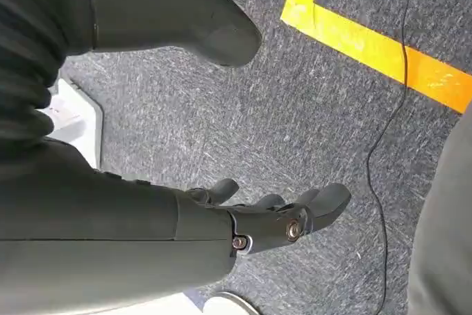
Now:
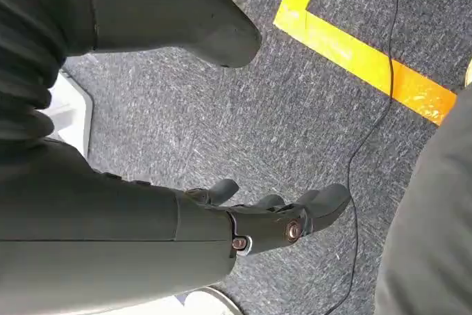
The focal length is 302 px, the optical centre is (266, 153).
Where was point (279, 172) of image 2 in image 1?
[293, 171]
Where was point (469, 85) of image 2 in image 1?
out of view
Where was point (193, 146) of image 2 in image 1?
[204, 150]
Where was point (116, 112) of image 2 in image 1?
[126, 120]
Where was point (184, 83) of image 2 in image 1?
[193, 87]
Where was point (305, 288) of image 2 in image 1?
[326, 289]
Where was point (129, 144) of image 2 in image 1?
[140, 152]
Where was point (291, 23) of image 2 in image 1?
[299, 17]
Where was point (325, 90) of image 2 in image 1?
[338, 84]
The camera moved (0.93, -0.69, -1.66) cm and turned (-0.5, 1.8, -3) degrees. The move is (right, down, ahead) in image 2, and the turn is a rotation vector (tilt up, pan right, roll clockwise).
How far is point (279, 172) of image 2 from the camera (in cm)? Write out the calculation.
Match in image 1: (293, 171)
Lens distortion: small
Without the rotation = (293, 171) rotated by (0.5, -1.8, 3) degrees = (283, 169)
Disparity in x = 283 - 279 = 4 px, too small to triangulate
Estimated depth ≈ 76.3 cm
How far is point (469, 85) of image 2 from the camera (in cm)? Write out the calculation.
Match in image 1: out of view, so can't triangulate
Estimated depth ≈ 38.1 cm
